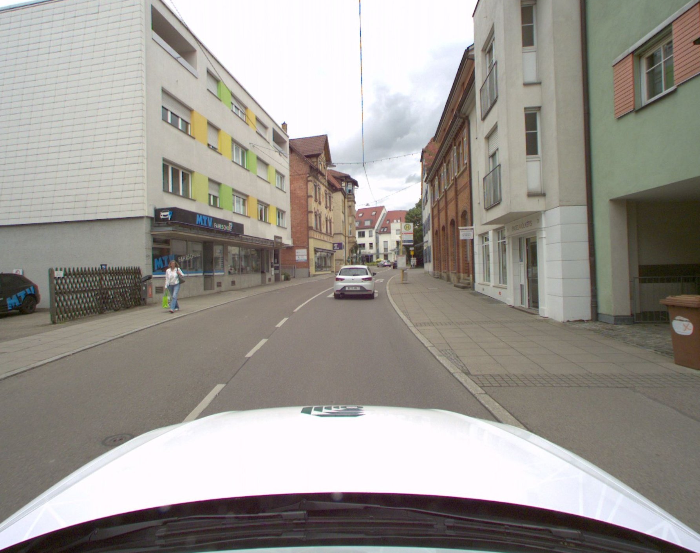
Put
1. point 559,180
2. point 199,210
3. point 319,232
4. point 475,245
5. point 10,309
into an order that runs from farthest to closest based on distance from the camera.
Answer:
point 319,232 > point 199,210 > point 475,245 > point 10,309 > point 559,180

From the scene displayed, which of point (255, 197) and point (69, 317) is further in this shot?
point (255, 197)

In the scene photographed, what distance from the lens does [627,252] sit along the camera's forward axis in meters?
8.85

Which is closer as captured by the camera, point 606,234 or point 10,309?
point 606,234

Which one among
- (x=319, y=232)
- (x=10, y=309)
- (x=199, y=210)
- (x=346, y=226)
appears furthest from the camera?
(x=346, y=226)

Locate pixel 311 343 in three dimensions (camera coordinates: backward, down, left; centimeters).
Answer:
(-749, 129, 80)

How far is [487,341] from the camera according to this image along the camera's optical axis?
24.3 ft

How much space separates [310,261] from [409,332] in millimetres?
31491

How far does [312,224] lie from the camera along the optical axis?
3959 cm

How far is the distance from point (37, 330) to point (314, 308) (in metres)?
7.77

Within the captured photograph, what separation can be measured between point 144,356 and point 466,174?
652 inches

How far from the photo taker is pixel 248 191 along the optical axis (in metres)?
23.9

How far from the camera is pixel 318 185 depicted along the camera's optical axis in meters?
41.9

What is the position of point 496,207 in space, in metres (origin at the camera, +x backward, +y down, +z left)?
(-10.92, -1.94, -4.09)

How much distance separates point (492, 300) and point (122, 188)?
1476 centimetres

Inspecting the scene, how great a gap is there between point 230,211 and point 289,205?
11.3 m

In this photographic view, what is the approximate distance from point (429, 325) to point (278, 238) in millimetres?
18801

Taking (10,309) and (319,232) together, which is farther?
(319,232)

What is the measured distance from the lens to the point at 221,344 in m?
7.37

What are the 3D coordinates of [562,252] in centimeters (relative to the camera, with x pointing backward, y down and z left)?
(-902, -56, -482)

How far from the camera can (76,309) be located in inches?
430

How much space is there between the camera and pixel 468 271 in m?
20.4

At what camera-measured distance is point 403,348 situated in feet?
23.4
